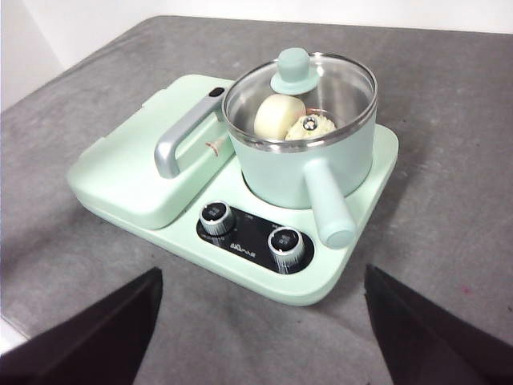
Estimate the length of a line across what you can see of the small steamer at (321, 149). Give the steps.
True size ≈ 15.2 cm
Opposite edges: (229, 133), (371, 158)
Size in pixels = √((371 - 229)² + (158 - 133)²) = 144 px
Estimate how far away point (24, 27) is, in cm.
133.2
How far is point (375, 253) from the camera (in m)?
0.392
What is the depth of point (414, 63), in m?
0.625
